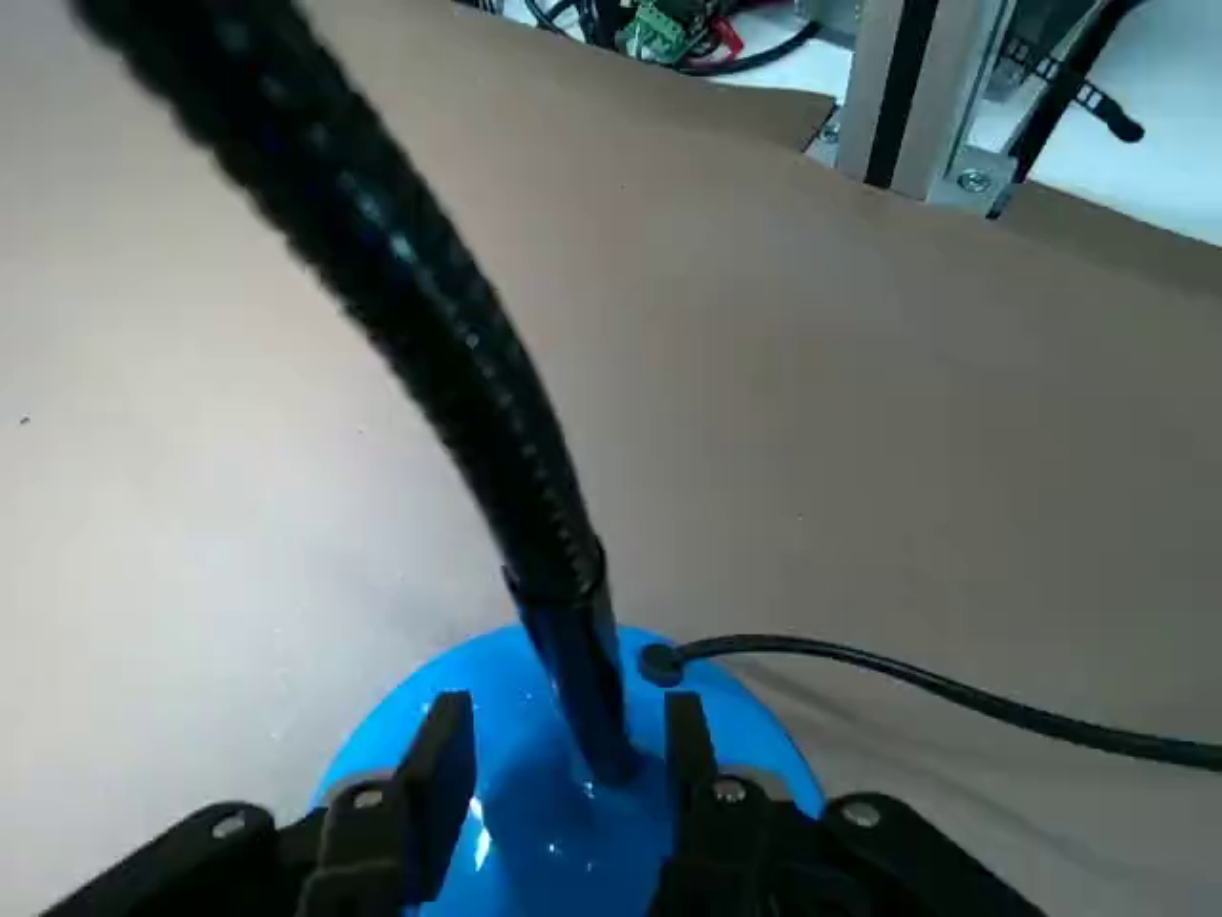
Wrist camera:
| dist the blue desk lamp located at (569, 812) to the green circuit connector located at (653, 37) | 34.6 centimeters. |
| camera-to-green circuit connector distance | 35.9 centimeters. |
